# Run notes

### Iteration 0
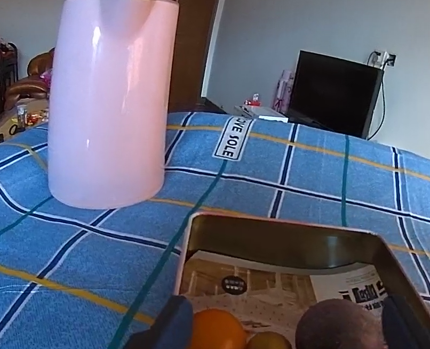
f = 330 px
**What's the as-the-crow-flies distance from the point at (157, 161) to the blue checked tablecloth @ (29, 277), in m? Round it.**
0.18

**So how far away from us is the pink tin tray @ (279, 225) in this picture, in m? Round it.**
0.24

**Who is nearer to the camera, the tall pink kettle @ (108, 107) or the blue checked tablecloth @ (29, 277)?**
blue checked tablecloth


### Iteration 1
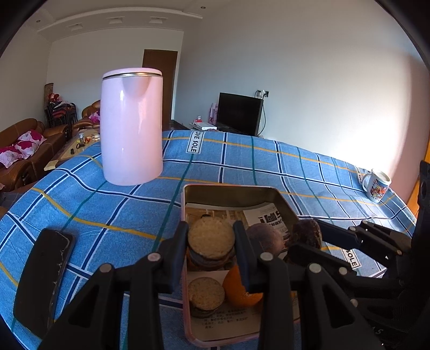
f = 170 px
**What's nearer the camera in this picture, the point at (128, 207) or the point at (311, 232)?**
point at (311, 232)

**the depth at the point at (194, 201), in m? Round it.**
0.25

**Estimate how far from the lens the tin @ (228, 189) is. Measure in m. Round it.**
0.25

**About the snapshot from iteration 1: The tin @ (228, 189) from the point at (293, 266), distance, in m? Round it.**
0.18

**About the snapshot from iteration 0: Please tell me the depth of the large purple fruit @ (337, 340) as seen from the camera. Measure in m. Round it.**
0.14

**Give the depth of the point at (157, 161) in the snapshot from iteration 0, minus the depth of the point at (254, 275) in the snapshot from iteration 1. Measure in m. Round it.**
0.28

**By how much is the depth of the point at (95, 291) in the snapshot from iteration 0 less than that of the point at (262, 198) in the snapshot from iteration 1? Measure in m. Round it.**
0.06

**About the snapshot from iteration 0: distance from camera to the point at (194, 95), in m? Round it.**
4.51

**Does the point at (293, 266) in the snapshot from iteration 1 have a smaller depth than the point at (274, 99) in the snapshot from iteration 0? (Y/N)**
Y

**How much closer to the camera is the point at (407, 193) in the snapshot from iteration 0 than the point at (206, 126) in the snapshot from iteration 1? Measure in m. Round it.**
1.78

